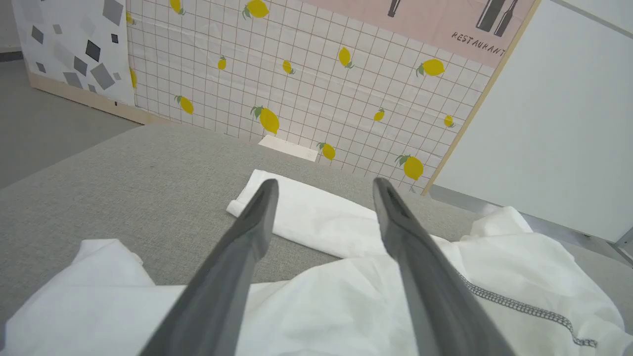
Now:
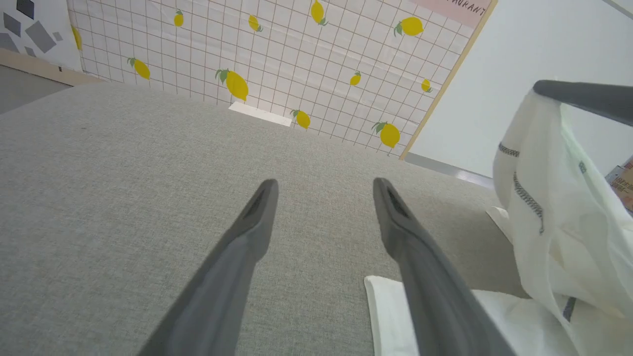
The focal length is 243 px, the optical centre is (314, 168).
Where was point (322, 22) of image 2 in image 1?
[349, 65]
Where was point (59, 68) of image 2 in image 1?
[115, 103]
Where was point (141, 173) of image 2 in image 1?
[202, 206]
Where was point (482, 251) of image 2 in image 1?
hidden
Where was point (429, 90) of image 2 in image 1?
[452, 125]
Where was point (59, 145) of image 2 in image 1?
[137, 181]
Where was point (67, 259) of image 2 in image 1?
[152, 278]
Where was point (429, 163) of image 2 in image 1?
[454, 196]
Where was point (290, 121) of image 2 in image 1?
[316, 153]
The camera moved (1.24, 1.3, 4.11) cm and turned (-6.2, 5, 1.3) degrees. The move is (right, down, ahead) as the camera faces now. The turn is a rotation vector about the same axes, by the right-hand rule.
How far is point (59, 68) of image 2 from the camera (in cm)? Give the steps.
In image 1: (115, 103)
Lens distortion: too large to triangulate
Depth by eye ≈ 86.1 cm
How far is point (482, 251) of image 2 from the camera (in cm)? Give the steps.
In image 1: hidden, so can't triangulate
Depth by eye ≈ 28.2 cm
